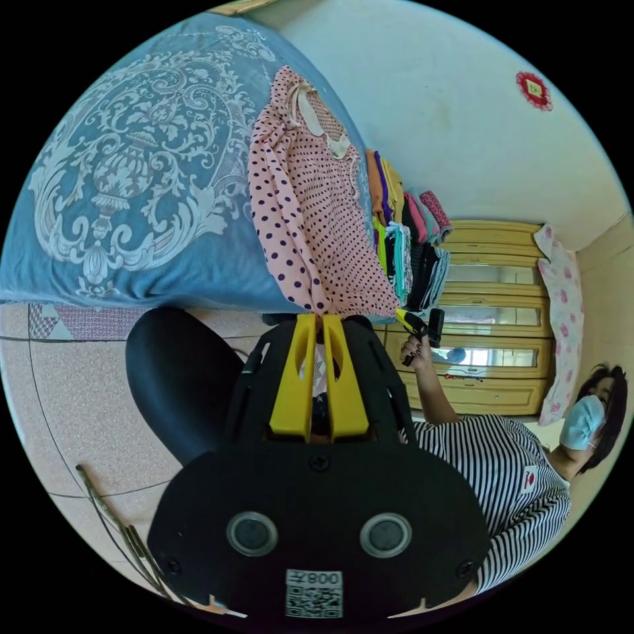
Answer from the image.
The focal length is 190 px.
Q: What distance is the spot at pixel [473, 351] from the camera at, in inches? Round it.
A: 60
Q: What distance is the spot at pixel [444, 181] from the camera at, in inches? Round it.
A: 44
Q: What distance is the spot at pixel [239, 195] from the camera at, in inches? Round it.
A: 10
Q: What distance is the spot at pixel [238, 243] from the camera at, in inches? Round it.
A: 10
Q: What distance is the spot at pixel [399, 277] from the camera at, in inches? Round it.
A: 36
